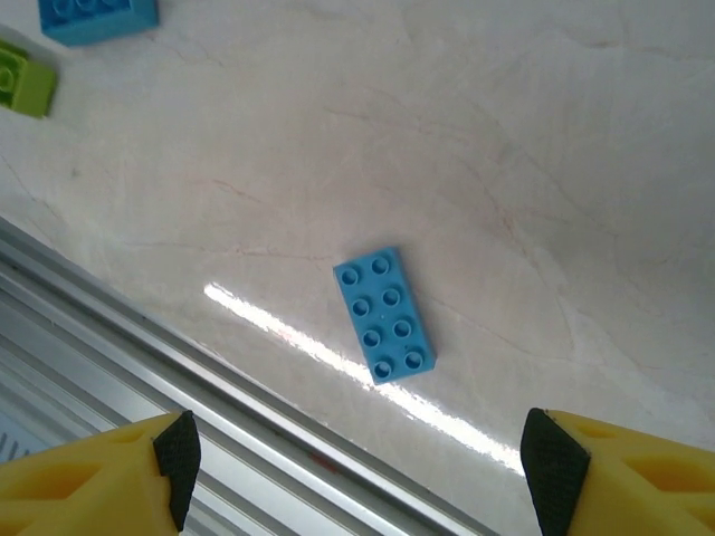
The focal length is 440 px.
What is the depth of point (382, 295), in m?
0.21
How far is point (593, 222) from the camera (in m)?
0.21
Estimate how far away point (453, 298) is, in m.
0.23
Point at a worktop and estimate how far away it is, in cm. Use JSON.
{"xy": [559, 169], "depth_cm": 20.9}
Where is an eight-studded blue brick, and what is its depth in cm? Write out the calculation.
Position in the image: (384, 315)
Endpoints: (363, 255), (407, 377)
Size in the image = √((407 − 363)² + (377 − 255)²) = 130 px
True size ≈ 6.3 cm
Distance from the camera = focal length × true size / size in the image = 440 × 6.3 / 130 = 21.3 cm
